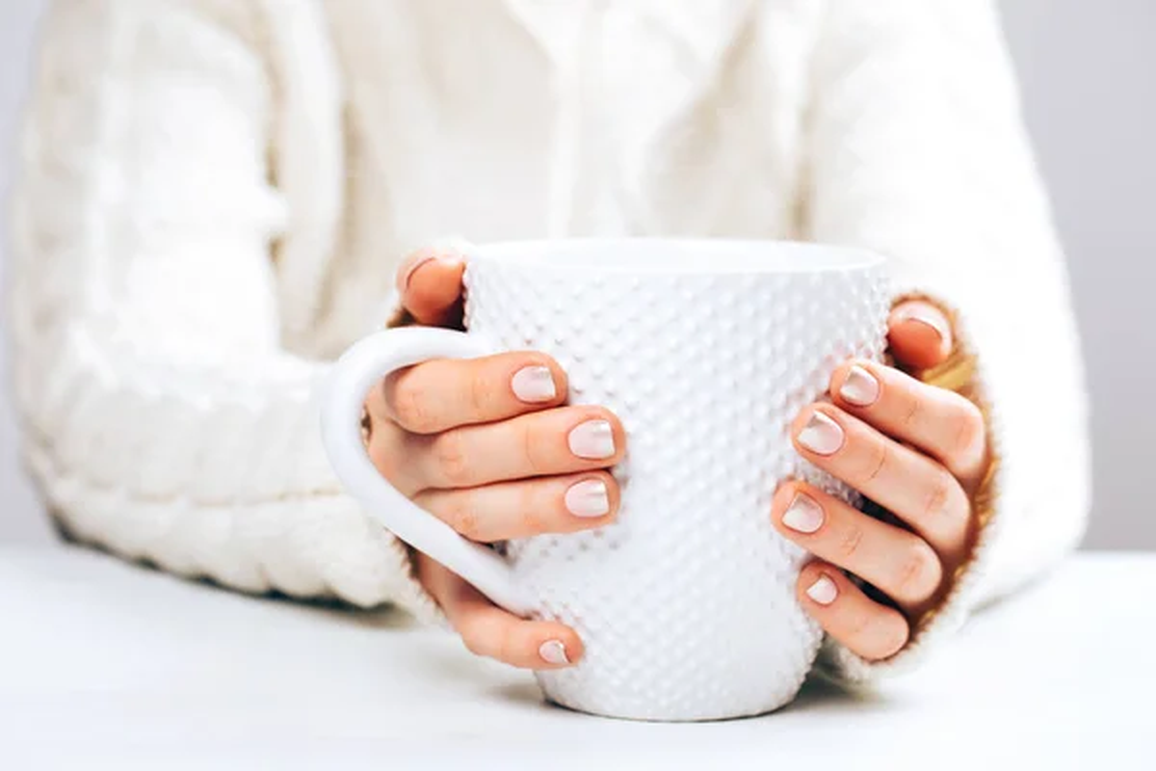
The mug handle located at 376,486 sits 535 mm from the camera.
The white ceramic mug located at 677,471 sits 523 mm from the camera.
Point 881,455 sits 541 mm from the camera.
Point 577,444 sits 526 mm from the camera.
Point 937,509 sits 559 mm from the camera.
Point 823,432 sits 525 mm from the camera.
